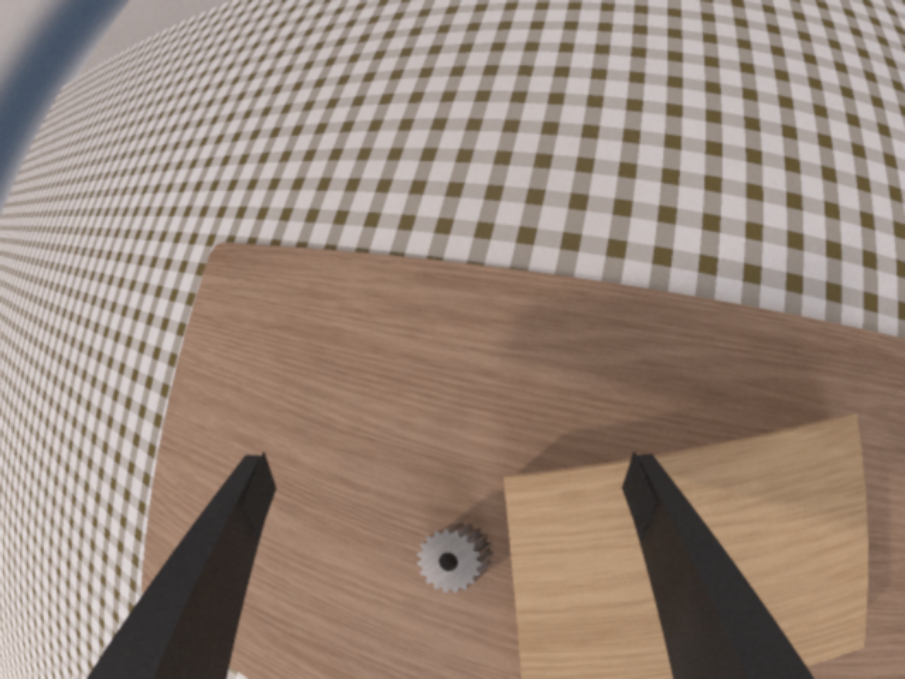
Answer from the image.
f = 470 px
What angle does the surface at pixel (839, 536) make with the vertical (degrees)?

90

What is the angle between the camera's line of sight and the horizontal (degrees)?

67

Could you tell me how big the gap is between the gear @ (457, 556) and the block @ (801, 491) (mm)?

11

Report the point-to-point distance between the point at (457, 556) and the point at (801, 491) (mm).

113

